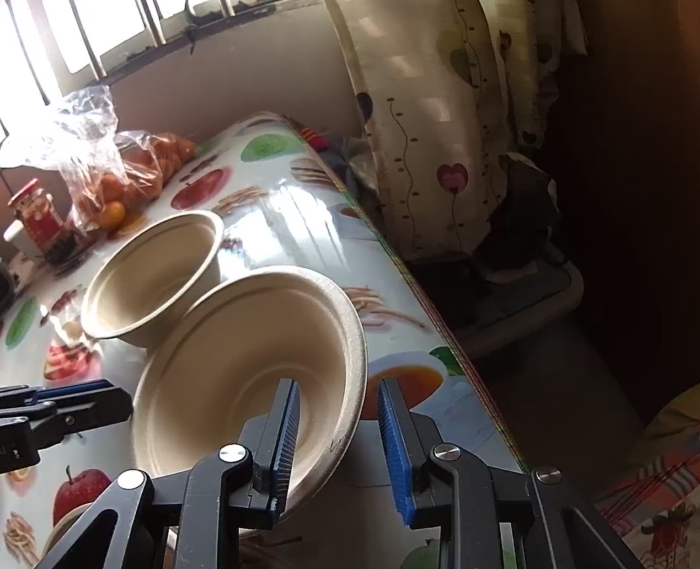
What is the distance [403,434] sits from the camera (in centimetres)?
8.7

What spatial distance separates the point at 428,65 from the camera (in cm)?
34.1

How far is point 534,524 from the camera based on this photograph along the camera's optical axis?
2.10 inches

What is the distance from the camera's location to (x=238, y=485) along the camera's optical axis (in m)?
0.067

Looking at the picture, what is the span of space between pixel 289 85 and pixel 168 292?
0.518 metres

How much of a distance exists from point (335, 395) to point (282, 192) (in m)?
0.231

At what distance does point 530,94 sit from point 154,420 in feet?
2.667

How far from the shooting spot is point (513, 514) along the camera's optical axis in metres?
0.060

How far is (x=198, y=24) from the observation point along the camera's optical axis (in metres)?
0.465

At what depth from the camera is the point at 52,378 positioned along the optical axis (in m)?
0.223

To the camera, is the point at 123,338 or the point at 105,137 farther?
the point at 105,137

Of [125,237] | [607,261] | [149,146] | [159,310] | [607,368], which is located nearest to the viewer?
[159,310]

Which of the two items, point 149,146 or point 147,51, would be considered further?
point 147,51

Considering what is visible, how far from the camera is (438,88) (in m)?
0.355

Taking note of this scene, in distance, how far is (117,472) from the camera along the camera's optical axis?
6.17 inches

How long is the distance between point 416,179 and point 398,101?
10.9cm

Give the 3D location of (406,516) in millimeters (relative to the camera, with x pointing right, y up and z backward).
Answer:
(14, -55, -66)

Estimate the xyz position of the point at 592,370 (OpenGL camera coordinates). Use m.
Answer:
(0.673, -0.226, -0.738)

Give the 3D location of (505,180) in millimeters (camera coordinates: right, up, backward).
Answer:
(236, 160, -462)

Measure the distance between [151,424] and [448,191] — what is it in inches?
16.42

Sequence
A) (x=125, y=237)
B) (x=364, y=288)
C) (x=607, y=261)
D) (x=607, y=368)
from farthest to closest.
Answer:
(x=607, y=368) → (x=607, y=261) → (x=125, y=237) → (x=364, y=288)

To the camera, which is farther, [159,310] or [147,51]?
[147,51]

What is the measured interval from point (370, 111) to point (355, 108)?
0.923 feet
